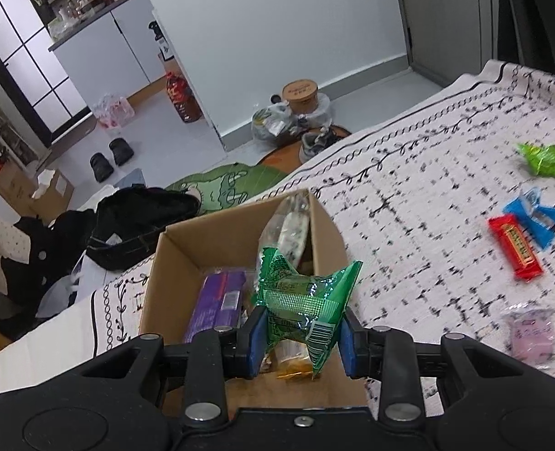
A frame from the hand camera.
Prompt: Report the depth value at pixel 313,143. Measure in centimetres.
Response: roughly 106.8 cm

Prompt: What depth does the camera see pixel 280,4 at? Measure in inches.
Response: roughly 41.8 in

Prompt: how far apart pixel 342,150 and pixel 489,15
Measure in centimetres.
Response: roughly 86.0 cm

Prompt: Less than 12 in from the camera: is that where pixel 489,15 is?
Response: no

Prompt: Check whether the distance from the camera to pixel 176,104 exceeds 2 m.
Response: no

